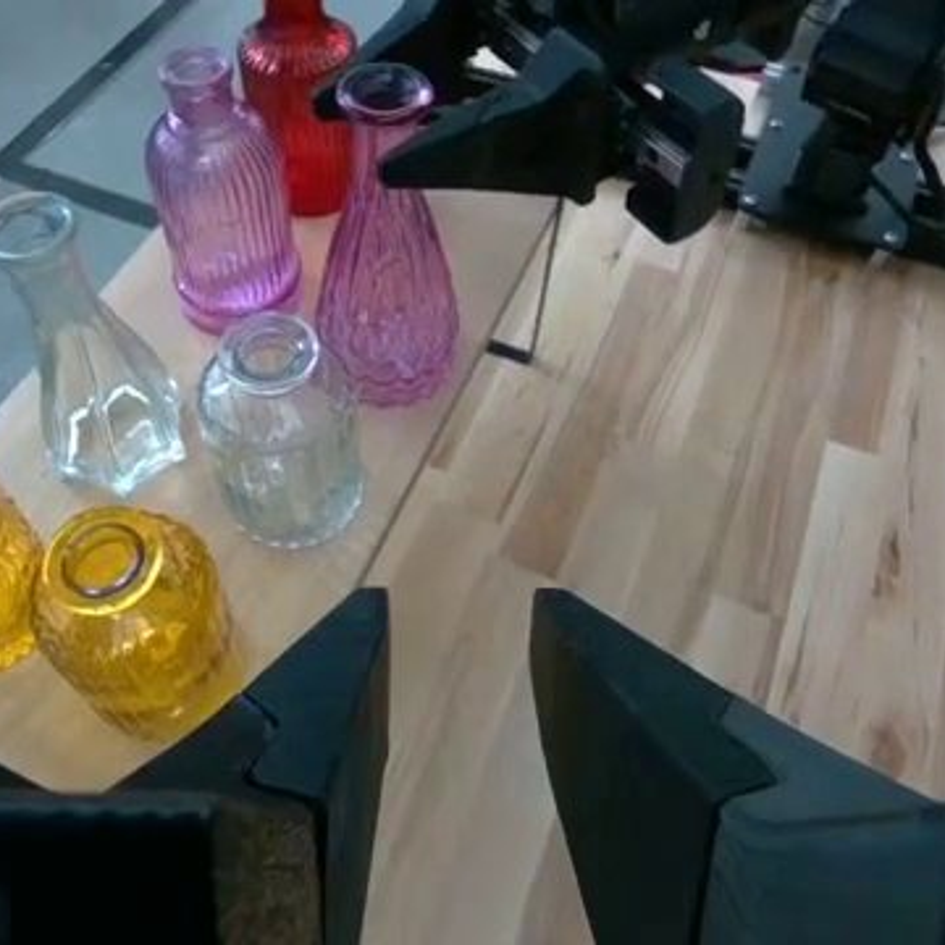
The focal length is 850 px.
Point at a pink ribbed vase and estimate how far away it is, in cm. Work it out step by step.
Position in the image: (211, 156)
Opposite edges: (155, 201), (283, 172)
Size in pixels = √((283 - 155)² + (201 - 172)²) = 131 px
Real size ≈ 5.9 cm
Distance from the camera = focal length × real size / size in pixels = 850 × 5.9 / 131 = 38.3 cm
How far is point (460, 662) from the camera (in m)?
0.489
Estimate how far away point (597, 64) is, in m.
0.273
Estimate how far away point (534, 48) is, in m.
0.318
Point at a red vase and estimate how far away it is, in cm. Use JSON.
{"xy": [297, 43], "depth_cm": 40.5}
